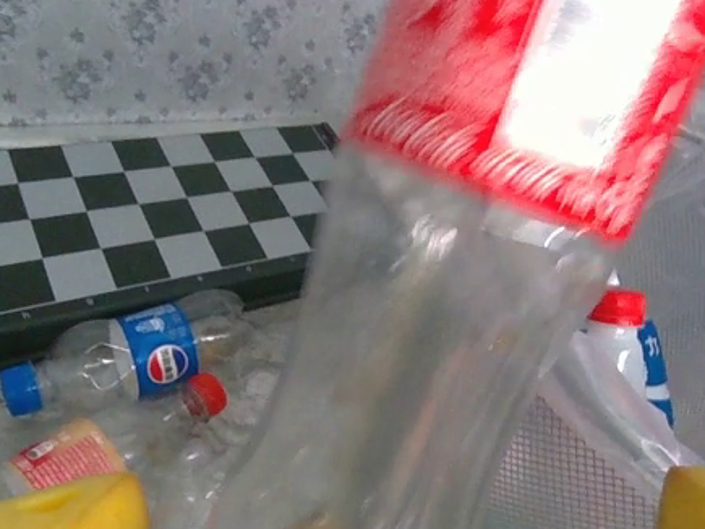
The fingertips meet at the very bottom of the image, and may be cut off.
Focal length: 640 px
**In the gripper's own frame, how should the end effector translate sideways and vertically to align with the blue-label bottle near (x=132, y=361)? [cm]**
left by 16.9 centimeters, down by 15.7 centimeters

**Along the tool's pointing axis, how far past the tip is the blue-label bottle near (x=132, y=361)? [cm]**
~26.9 centimeters

